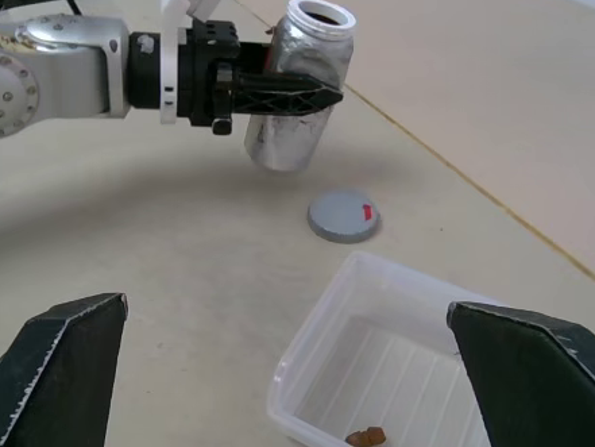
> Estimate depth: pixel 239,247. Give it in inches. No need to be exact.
The camera is 14 inches from pixel 239,247.
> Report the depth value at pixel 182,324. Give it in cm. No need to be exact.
The camera is 31 centimetres from pixel 182,324.
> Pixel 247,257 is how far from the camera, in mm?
About 356 millimetres.
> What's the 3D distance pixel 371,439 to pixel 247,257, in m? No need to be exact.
It's about 0.15 metres.
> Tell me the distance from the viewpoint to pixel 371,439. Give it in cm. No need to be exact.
Maybe 26 centimetres.
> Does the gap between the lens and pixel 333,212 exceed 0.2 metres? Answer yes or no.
yes
